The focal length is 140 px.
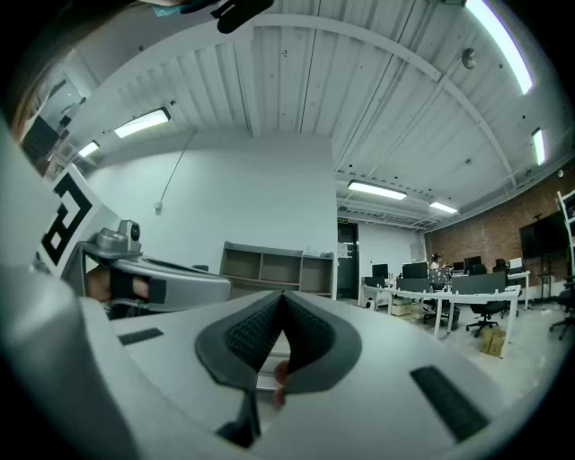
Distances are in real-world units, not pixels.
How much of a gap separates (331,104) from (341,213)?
3.007 metres

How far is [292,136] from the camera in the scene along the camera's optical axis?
158.9 centimetres

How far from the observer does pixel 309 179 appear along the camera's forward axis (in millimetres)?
1387

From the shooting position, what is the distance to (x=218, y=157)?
1409mm

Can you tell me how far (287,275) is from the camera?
1097 millimetres

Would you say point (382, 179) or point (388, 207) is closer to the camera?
point (382, 179)

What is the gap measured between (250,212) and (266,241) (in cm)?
31.3

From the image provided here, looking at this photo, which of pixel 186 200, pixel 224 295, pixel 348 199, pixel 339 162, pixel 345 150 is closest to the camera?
pixel 224 295

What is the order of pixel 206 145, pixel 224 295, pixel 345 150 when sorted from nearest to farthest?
pixel 224 295
pixel 206 145
pixel 345 150

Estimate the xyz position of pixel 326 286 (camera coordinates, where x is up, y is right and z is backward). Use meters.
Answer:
(-0.510, 0.340, -1.061)

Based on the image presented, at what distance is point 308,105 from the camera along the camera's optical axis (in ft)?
4.120

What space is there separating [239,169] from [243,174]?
0.325ft

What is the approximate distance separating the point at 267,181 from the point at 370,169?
1.974 meters

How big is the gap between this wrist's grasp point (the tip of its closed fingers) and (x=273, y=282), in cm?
93.0

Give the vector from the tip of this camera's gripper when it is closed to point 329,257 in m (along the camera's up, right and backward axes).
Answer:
(-0.206, 0.360, -0.959)

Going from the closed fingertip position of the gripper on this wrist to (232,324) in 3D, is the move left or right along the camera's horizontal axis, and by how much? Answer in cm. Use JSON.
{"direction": "left", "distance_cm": 1.8}

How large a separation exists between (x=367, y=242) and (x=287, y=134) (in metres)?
3.851

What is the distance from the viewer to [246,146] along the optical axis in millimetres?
1480

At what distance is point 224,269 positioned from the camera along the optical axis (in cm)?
101.3

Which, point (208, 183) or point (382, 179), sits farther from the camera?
point (382, 179)

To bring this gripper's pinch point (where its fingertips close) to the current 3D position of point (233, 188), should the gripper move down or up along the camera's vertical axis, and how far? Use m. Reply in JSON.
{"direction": "up", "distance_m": 0.437}

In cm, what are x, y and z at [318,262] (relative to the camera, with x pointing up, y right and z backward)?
(-32.4, 28.2, -114.4)

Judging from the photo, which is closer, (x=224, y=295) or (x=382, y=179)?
(x=224, y=295)

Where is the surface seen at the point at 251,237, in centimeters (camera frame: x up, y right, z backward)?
(-10.3, -31.1, -116.4)

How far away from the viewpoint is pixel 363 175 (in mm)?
2315

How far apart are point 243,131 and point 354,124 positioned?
1.465 metres

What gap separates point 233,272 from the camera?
41.98 inches
